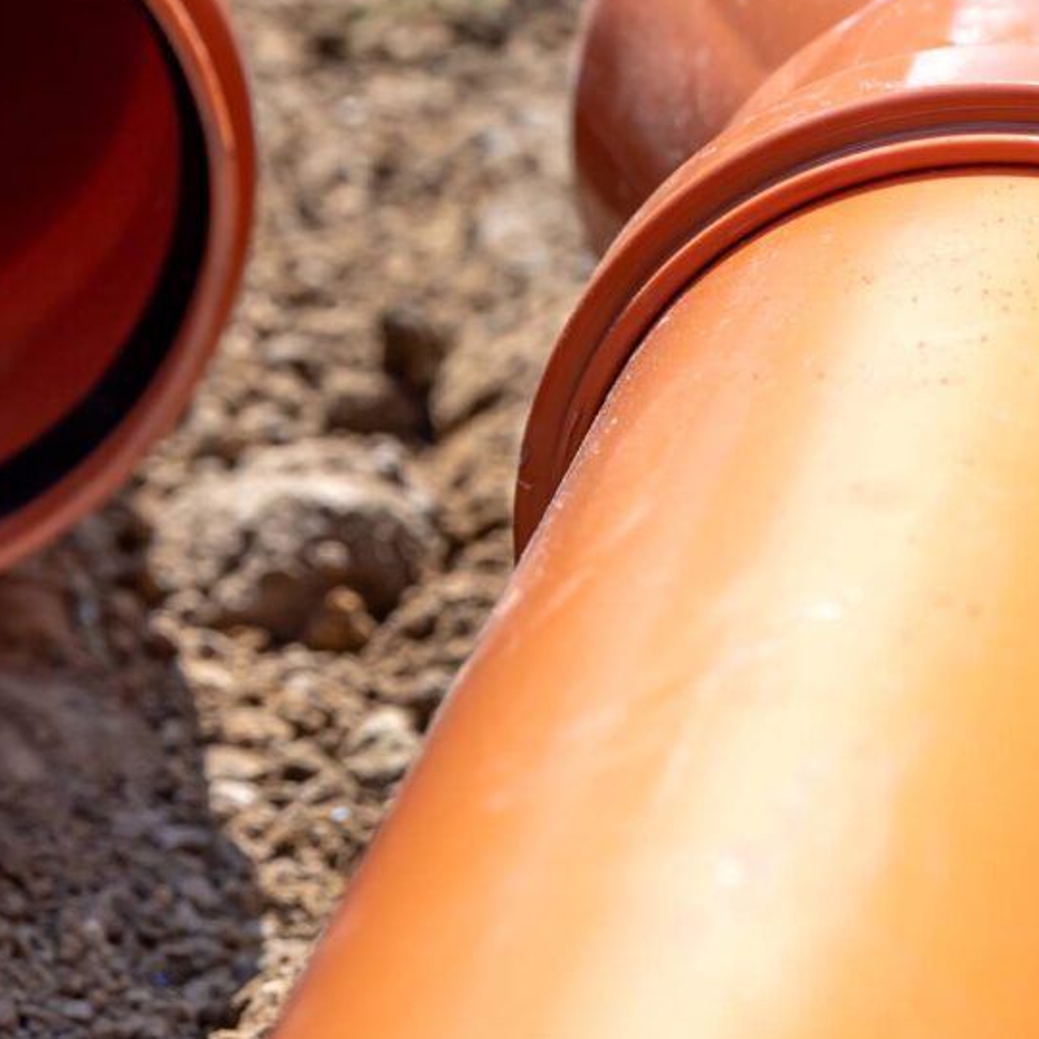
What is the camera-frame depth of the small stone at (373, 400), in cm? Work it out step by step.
Opposite edges: (321, 404), (423, 414)
True span parallel to the image plane ≈ 2.3 cm
Apparent span = √((423 - 321)² + (414 - 404)²) = 102 px
Focal length ≈ 8090 px
Depth = focal length × true span / apparent span = 8090 × 2.3 / 102 = 182.4 cm
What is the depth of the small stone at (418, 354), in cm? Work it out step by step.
Opposite edges: (413, 309), (413, 400)
True span parallel to the image plane ≈ 2.1 cm
Apparent span = 400 - 309 = 91 px
Depth = focal length × true span / apparent span = 8090 × 2.1 / 91 = 186.7 cm
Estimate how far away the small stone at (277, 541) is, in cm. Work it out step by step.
Opposite edges: (153, 546), (441, 546)
True span parallel to the image plane ≈ 6.4 cm
Apparent span = 441 - 153 = 288 px
Depth = focal length × true span / apparent span = 8090 × 6.4 / 288 = 179.8 cm
